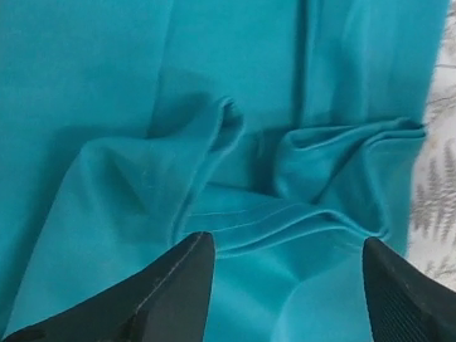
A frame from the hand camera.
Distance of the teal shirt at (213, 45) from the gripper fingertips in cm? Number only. 10.8
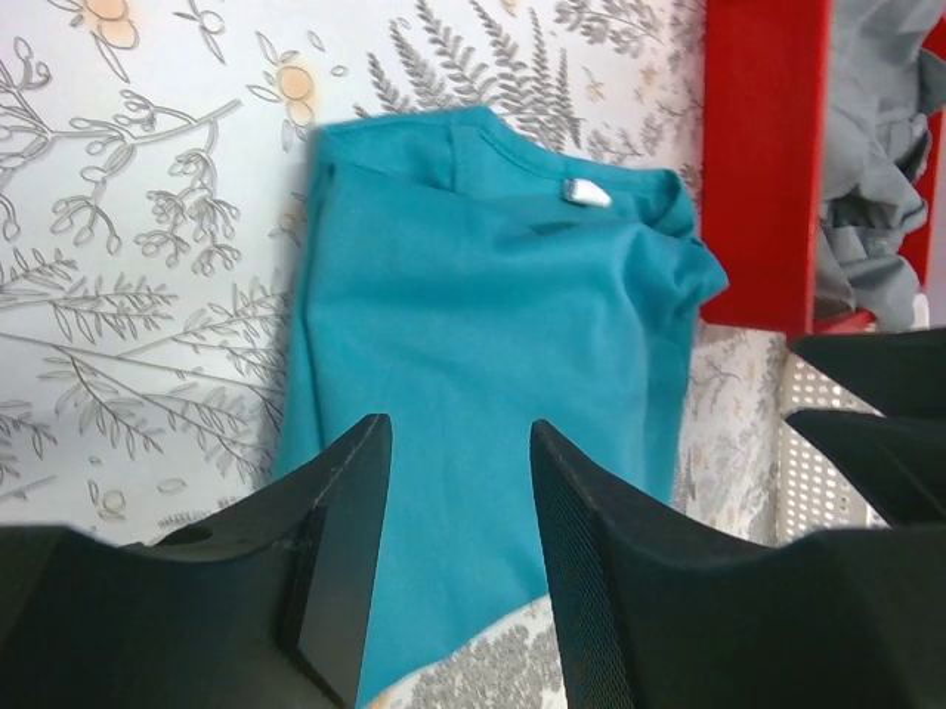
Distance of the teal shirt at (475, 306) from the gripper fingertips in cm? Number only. 9.7
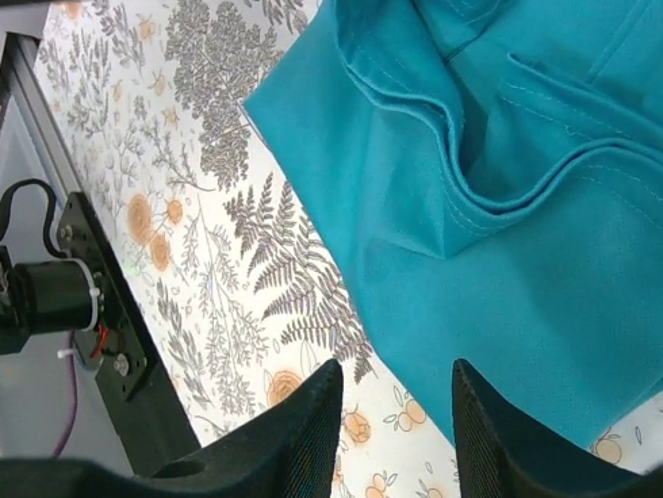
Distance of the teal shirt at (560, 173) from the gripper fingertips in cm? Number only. 8.1
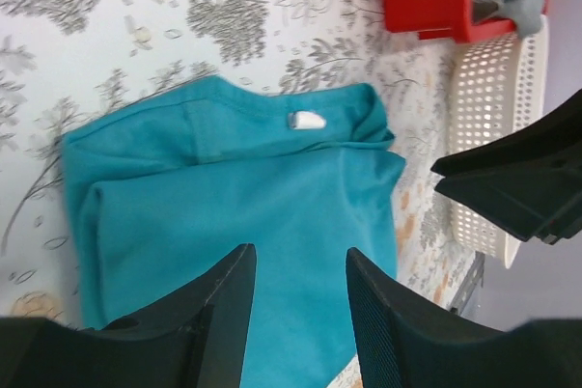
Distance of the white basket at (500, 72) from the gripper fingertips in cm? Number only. 42.8
